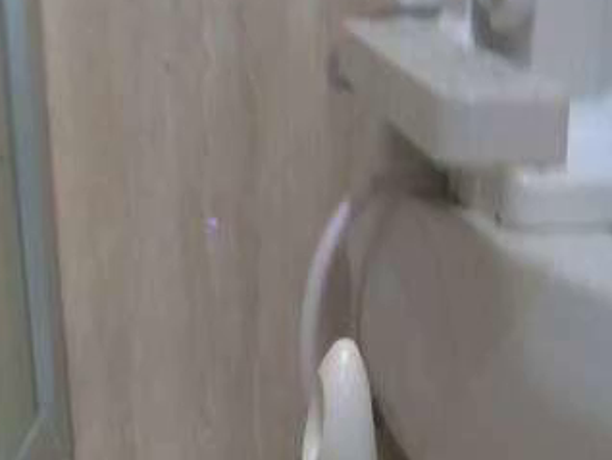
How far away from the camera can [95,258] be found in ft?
2.464

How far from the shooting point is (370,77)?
421 mm

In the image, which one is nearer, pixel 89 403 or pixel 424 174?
pixel 424 174

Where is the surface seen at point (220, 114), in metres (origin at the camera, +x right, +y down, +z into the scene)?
(-0.102, -0.099, 0.754)

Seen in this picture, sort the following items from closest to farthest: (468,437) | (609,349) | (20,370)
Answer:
(609,349) → (468,437) → (20,370)

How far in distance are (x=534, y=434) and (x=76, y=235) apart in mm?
584

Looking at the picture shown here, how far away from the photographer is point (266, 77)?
2.445 ft

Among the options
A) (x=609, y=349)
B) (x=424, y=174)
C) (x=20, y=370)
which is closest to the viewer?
(x=609, y=349)

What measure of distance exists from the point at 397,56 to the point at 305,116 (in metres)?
0.389

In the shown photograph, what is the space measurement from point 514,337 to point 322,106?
0.465 meters

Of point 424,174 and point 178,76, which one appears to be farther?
point 178,76

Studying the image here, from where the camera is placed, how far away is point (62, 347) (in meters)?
0.743

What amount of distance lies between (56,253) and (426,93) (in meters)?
0.567

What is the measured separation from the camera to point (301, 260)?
78.6 cm

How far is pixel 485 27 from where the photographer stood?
0.480m

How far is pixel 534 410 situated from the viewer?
0.321m

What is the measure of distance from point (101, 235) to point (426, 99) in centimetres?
54.4

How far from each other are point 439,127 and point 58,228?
579 mm

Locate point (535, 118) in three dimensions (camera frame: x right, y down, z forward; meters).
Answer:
(0.103, -0.037, 0.283)

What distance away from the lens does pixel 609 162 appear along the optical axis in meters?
0.402

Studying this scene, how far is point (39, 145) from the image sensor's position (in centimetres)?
69.8

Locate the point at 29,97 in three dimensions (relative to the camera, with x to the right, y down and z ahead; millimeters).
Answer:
(-291, -103, 675)

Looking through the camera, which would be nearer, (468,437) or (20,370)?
(468,437)
